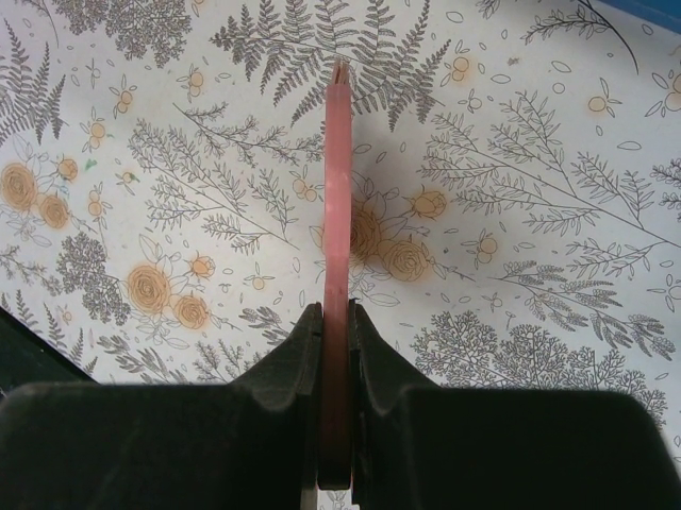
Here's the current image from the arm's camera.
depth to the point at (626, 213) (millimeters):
235
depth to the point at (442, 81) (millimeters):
249
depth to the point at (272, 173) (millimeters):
288
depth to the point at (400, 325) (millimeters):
282
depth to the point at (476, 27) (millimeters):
239
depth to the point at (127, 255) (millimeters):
332
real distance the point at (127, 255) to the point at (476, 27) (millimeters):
296
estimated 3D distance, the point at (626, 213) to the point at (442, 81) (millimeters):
130
